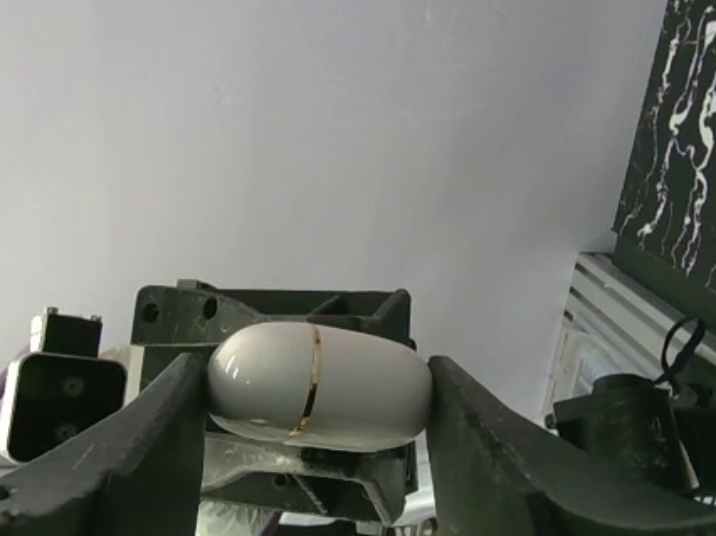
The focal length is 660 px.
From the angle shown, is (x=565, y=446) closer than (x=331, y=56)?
Yes

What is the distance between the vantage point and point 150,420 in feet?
0.329

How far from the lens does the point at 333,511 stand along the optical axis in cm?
20.8

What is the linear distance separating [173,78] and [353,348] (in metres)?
0.571

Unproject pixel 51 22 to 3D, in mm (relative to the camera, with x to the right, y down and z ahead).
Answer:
(-283, -227, 596)

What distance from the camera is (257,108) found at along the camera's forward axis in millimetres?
650

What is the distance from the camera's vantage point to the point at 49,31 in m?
0.599

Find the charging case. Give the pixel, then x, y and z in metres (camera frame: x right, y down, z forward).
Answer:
[316, 387], at (-0.008, 0.022, 0.118)

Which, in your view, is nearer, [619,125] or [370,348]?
[370,348]

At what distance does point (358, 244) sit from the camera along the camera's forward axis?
716 mm

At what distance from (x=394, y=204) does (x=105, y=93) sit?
0.310 meters

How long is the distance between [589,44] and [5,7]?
55.6cm

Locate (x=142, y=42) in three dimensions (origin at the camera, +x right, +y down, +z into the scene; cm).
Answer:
(-20.4, -21.2, 61.4)

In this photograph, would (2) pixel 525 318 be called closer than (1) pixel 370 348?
No

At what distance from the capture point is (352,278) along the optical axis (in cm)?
72.9

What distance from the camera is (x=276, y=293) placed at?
9.44 inches

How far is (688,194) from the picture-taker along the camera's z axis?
0.579m

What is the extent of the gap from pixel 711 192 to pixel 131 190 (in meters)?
0.532
